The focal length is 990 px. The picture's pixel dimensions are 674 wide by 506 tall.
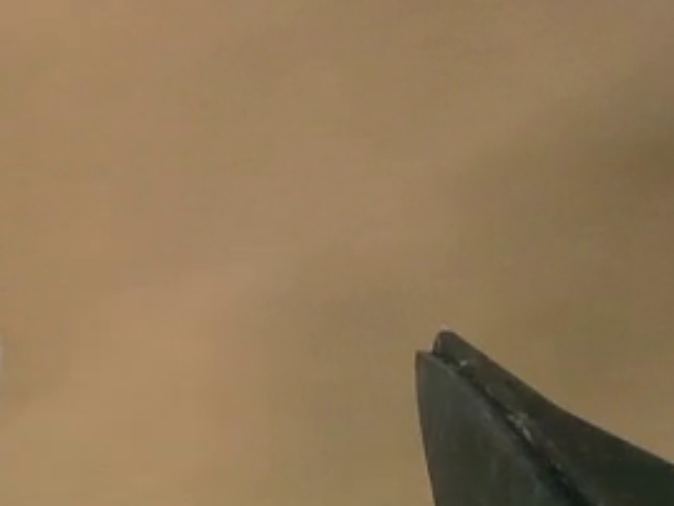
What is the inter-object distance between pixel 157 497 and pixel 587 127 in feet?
0.522

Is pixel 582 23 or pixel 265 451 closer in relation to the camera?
pixel 582 23

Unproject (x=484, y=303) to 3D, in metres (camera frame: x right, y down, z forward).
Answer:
(0.033, 0.011, 0.232)

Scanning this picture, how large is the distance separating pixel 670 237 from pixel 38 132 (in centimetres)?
17.2

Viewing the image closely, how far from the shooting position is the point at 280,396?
0.853 feet

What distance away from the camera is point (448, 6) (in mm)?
223

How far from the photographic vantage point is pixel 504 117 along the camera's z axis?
0.728 feet

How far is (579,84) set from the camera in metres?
0.214

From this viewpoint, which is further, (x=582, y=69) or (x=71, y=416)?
(x=71, y=416)

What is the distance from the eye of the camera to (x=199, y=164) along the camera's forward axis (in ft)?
0.845

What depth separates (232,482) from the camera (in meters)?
0.271

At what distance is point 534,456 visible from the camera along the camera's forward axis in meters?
0.097

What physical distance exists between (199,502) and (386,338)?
7.8 cm

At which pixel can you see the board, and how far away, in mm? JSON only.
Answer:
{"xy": [282, 44], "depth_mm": 241}

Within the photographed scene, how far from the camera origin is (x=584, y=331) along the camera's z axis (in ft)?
0.734

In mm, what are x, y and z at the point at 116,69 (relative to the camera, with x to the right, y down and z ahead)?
(-60, -50, 263)

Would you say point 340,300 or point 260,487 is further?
point 260,487

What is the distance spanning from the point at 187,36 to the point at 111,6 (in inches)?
1.01
